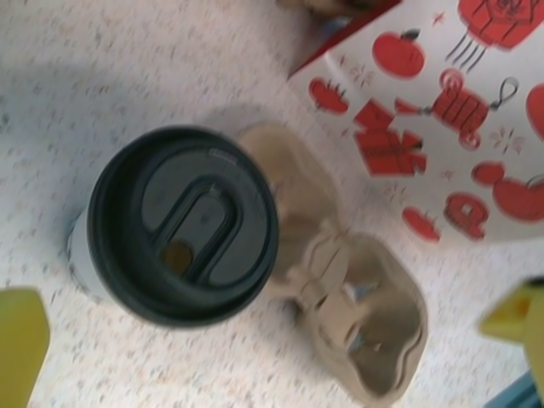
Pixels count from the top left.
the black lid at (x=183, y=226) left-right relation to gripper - left
